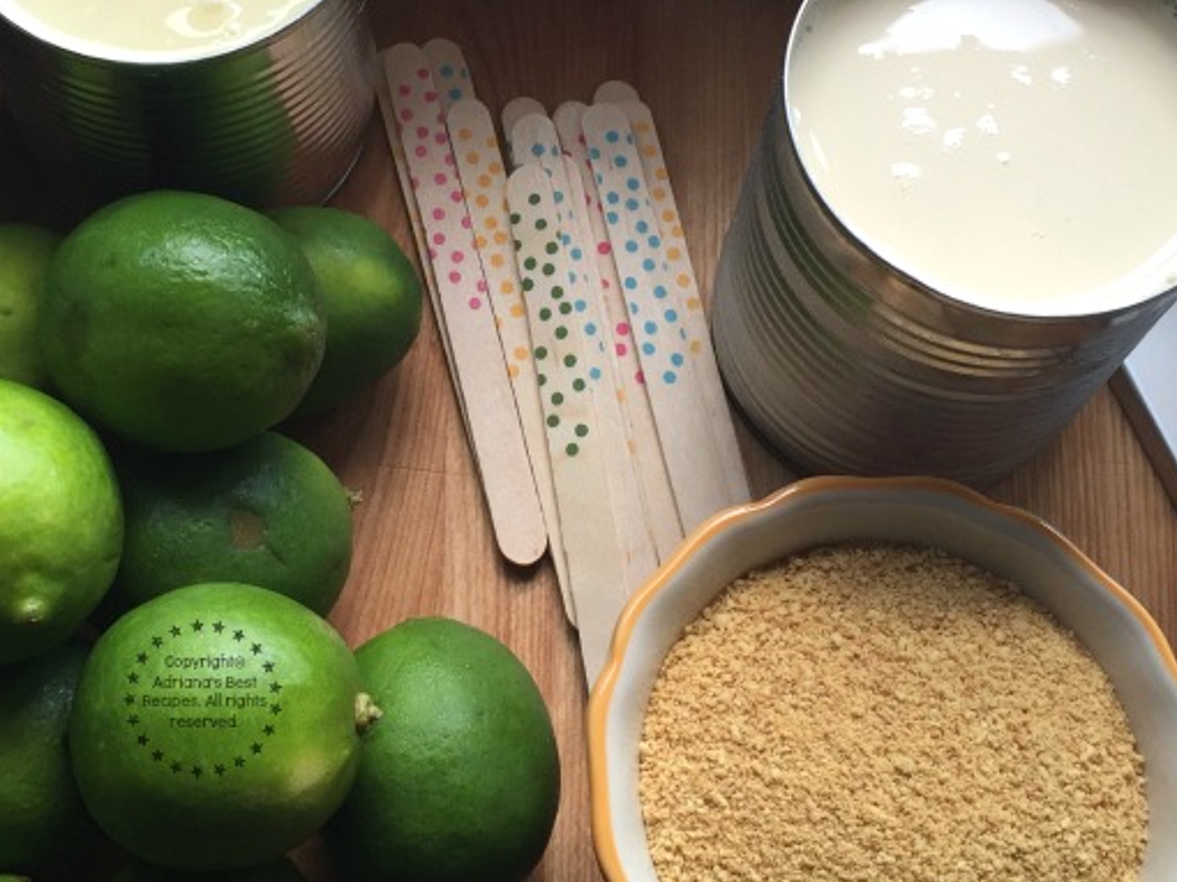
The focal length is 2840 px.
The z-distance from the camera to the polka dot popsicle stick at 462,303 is 21.0 inches.
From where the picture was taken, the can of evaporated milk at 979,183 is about 18.6 inches away.
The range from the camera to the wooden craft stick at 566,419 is 20.7 inches.
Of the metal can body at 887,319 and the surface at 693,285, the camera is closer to the metal can body at 887,319.
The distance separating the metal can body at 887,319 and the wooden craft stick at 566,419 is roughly 3.3 inches.
